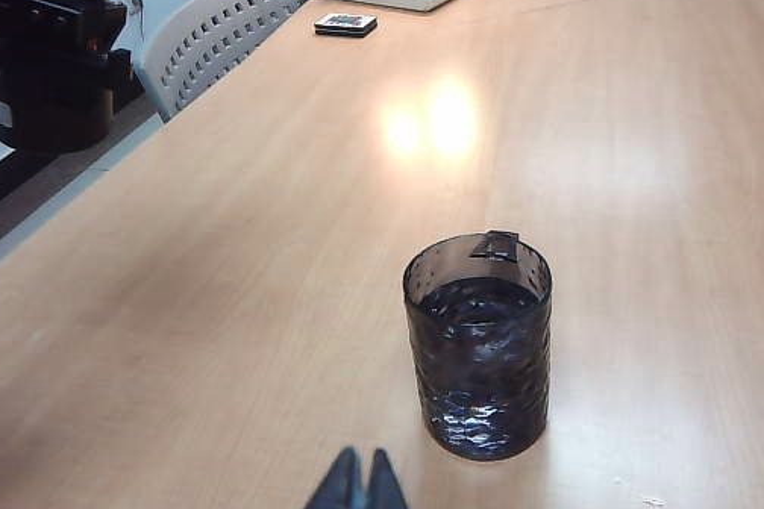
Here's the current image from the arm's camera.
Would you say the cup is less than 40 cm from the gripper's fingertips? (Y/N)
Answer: Y
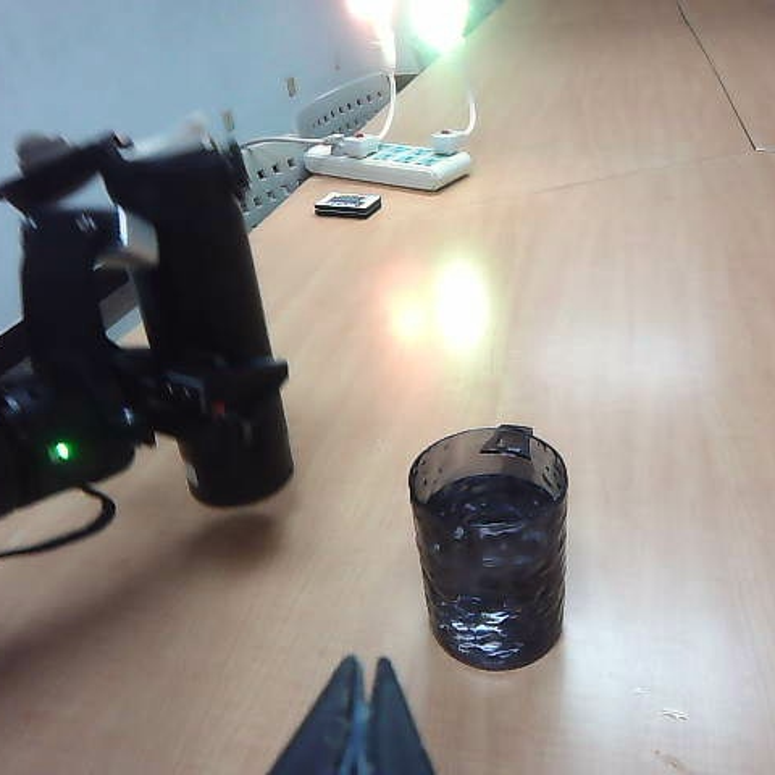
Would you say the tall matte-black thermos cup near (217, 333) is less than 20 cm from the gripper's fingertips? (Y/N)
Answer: N
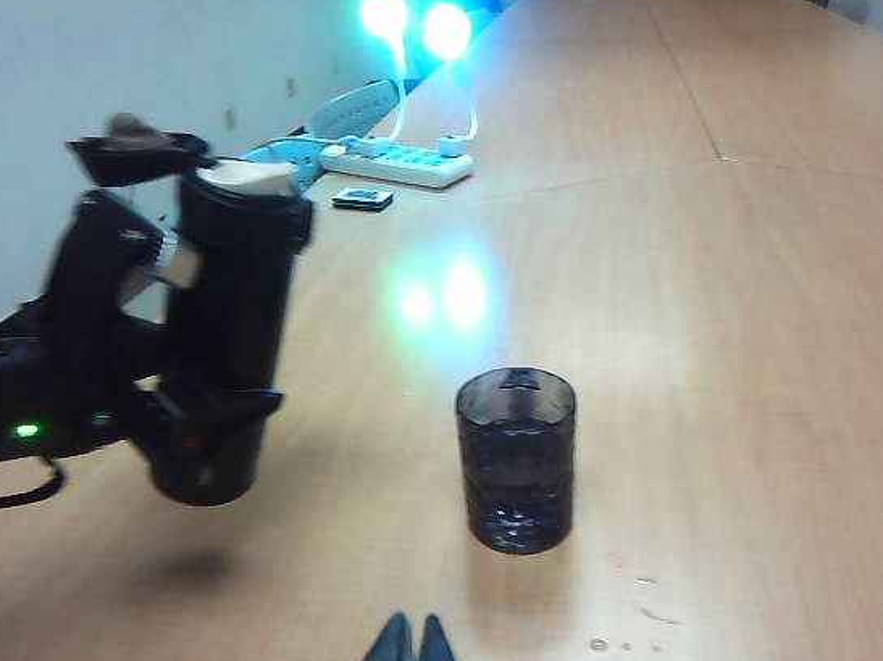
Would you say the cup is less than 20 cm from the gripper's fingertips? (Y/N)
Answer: N
